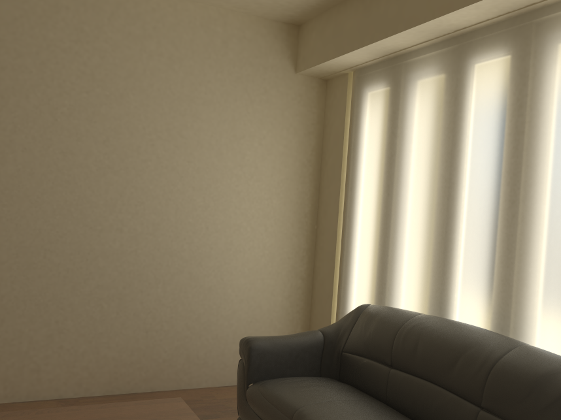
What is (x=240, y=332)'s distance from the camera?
4.72 metres

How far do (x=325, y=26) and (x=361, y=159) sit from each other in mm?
1060

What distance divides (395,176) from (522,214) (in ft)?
3.68

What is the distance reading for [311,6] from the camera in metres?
4.38

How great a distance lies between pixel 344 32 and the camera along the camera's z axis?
13.7ft

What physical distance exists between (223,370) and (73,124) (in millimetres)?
2222

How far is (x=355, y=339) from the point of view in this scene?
3.59 meters

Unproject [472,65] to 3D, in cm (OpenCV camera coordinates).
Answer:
(112, -85, 340)

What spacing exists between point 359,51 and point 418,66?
0.45m

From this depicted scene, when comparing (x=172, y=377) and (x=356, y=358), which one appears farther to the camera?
(x=172, y=377)

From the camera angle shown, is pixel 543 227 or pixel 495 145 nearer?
pixel 543 227

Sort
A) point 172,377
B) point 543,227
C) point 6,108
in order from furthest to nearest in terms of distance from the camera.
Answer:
point 172,377 > point 6,108 > point 543,227

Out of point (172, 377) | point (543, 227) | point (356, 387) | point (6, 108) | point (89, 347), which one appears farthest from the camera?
point (172, 377)

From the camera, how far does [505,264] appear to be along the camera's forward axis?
308cm

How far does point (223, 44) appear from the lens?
15.0 feet

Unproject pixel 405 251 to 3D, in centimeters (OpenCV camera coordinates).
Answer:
(83, 27, 385)

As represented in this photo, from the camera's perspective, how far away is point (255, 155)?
15.5 feet

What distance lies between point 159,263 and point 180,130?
1.03 meters

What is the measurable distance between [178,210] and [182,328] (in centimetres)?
92

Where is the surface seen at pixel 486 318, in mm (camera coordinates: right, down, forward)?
(1135, 598, 3175)

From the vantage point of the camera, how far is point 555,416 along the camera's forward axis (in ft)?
7.51

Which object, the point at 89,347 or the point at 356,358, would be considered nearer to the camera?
the point at 356,358

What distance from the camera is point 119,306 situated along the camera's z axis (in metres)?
4.30
